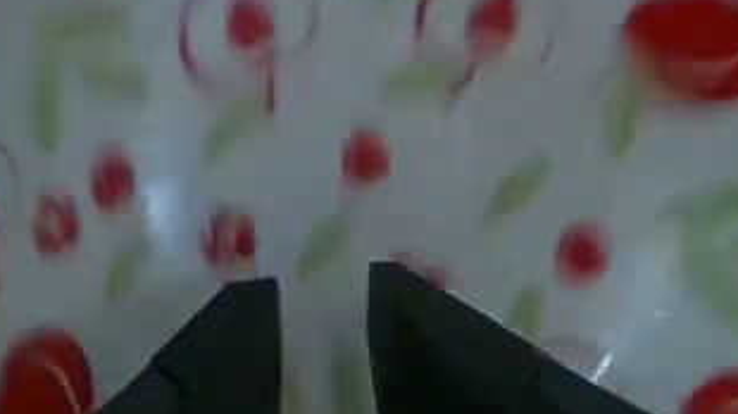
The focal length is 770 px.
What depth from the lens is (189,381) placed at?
0.070 meters

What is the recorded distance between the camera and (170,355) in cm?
7.6

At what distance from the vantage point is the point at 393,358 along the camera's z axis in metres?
0.092

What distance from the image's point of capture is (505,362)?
7.7cm

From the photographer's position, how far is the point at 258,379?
75 millimetres

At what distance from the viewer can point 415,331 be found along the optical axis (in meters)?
0.086
